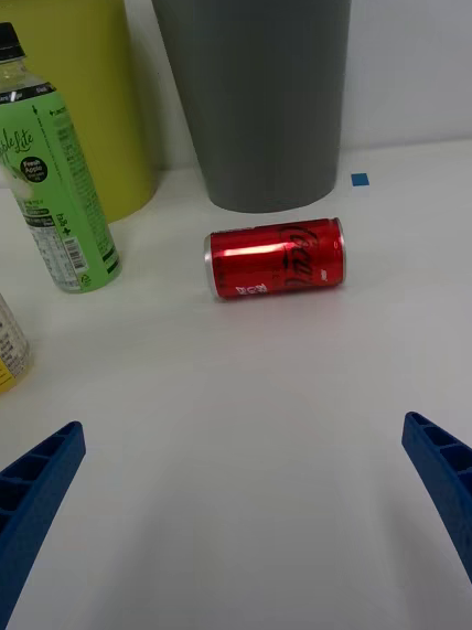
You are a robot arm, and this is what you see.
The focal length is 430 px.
Operator: Point to the red can, then give the depth in centimeters.
Robot: (x=275, y=257), 32.0 centimetres
Operator: Has the gray bin seen at (x=256, y=84) got more than 70 centimetres of space between it and the camera? (Y/N)
Robot: N.
